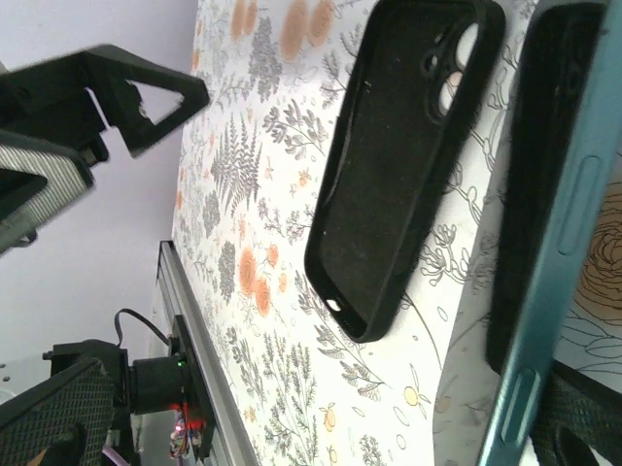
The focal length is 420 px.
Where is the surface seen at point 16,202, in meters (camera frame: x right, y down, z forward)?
(-0.122, -0.013, 0.171)

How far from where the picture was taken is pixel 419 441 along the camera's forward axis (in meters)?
0.174

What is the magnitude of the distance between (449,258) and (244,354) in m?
0.251

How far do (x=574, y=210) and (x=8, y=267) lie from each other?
794mm

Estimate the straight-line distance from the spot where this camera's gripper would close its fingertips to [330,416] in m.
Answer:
0.158

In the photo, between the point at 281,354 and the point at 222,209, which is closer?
the point at 281,354

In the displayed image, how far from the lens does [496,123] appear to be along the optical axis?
14.6 cm

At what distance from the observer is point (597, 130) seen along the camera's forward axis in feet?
0.237

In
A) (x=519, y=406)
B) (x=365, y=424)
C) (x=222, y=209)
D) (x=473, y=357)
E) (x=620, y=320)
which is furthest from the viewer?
(x=222, y=209)

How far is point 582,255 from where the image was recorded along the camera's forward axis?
77mm

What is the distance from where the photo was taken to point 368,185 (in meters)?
0.204

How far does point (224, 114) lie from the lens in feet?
1.447

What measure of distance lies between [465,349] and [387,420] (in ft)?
0.206

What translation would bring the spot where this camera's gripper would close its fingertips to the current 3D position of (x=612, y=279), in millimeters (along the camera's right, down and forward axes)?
(80, -22, 17)

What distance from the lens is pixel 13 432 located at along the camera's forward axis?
0.066 metres

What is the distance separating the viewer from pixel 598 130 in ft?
0.237

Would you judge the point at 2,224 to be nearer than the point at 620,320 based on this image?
No

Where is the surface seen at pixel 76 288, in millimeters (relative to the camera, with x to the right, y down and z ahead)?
(-409, 97, 723)

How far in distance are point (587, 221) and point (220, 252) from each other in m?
0.393

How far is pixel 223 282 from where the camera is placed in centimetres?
42.7

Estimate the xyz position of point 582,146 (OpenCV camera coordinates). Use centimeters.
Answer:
(4.8, -1.5, 7.3)

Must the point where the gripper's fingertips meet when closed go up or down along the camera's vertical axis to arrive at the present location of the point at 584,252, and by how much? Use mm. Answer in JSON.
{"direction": "up", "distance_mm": 31}

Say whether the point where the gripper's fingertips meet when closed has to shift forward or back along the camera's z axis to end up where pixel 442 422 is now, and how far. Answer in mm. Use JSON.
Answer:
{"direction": "forward", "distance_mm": 65}

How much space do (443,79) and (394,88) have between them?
2.8 centimetres

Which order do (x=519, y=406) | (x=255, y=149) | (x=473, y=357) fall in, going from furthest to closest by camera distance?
1. (x=255, y=149)
2. (x=473, y=357)
3. (x=519, y=406)

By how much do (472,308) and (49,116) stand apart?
238 millimetres

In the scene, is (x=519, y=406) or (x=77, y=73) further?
(x=77, y=73)
